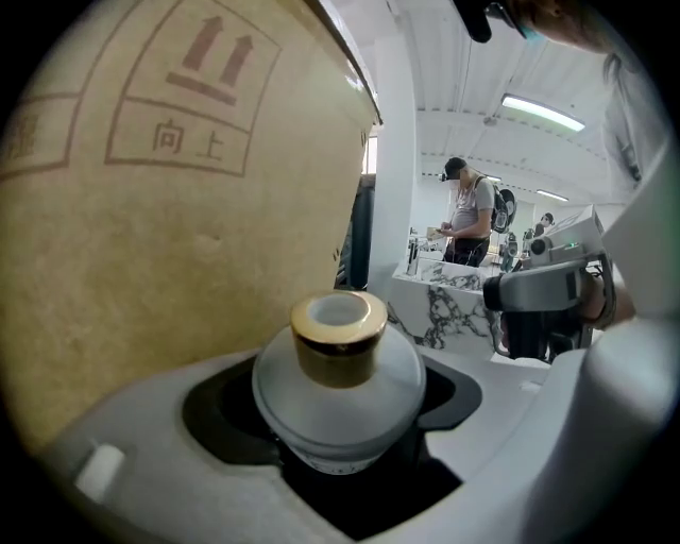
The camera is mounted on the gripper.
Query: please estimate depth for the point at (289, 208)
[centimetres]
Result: 9.6
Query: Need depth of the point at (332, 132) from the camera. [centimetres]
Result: 9.9
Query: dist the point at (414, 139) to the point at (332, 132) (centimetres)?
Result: 114.2
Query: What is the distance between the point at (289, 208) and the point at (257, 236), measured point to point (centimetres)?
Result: 2.8
